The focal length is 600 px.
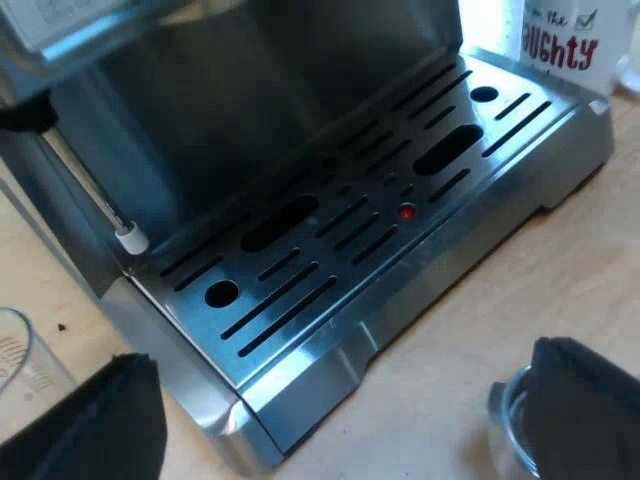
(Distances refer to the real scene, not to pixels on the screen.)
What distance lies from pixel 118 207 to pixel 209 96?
78 mm

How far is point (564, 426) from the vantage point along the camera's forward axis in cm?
10.4

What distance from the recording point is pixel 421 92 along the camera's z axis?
1.383 feet

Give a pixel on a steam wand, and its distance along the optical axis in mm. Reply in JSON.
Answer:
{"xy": [90, 190], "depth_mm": 300}

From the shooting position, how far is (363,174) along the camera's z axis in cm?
37.7

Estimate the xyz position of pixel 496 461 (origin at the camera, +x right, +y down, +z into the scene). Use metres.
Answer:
(0.074, 0.091, 0.270)

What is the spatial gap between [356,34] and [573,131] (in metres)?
0.148

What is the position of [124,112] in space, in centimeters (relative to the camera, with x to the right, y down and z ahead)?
(-10.2, -7.2, 30.6)

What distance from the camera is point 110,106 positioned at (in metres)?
0.300

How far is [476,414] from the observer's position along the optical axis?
1.065 ft

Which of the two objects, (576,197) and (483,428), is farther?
(576,197)

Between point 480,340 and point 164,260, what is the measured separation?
190mm

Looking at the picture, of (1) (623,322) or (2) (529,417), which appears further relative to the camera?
(1) (623,322)

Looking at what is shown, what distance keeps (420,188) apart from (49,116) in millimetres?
201

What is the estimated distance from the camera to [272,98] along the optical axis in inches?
14.37

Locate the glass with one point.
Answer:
(25, 365)

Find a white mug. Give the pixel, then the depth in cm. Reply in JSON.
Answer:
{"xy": [570, 45], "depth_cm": 43.5}

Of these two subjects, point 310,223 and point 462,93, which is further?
point 462,93

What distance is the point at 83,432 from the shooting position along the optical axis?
0.283 ft

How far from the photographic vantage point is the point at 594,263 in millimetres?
374
